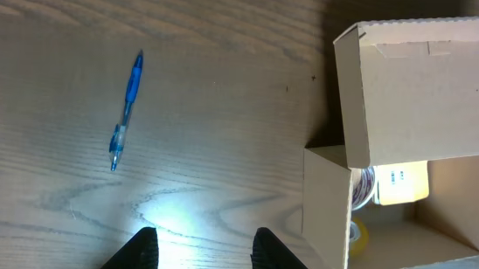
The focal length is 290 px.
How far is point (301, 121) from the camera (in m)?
0.379
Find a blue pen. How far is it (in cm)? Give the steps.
Position in the image: (118, 138)
Opposite edges: (111, 168), (140, 50)
Apparent span = √((140 − 111)² + (168 − 50)²) = 122 px
True span ≈ 14.8 cm
Depth = focal length × true span ÷ apparent span = 290 × 14.8 ÷ 122 = 35.2 cm
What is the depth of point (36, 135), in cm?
33.4
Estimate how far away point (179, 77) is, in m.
0.344
